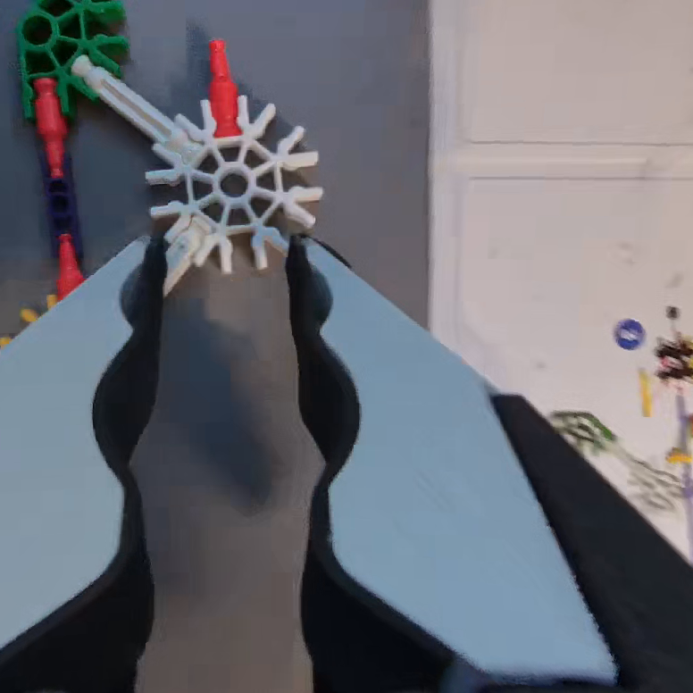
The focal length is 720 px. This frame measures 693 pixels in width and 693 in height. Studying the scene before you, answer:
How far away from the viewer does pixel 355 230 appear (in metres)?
0.16

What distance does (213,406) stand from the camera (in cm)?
15.7

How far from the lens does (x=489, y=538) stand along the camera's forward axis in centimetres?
7.9

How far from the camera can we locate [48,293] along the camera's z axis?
150 mm

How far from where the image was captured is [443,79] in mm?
165
